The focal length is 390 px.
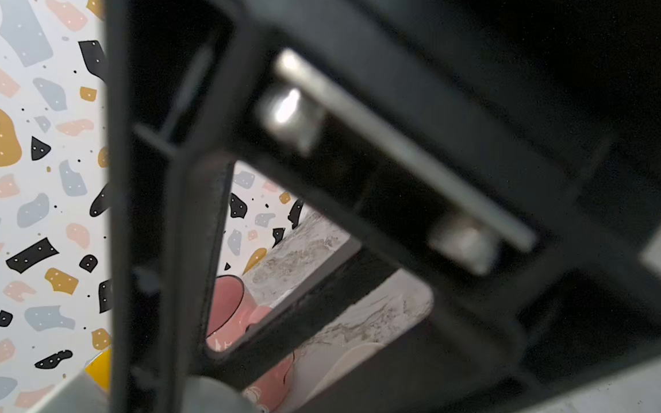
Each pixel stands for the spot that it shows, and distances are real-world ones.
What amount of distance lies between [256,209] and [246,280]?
0.118m

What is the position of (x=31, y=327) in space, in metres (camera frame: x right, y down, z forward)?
(-0.388, 0.145, 0.450)

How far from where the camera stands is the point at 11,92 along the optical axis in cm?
42.7

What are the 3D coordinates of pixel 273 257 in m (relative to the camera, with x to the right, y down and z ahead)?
(-0.094, 0.079, 0.609)

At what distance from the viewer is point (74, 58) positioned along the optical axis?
46.7 centimetres

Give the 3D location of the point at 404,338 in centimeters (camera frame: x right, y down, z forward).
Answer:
(1.0, 1.8, 5.7)

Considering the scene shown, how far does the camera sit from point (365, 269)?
0.317ft

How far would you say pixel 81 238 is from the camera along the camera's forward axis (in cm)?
48.2

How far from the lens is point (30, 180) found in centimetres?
44.2

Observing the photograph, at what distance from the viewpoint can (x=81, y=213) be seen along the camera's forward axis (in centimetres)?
48.1

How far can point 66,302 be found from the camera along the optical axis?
0.474 metres

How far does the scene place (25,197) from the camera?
0.440 m

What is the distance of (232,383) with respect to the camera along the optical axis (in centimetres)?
9.6
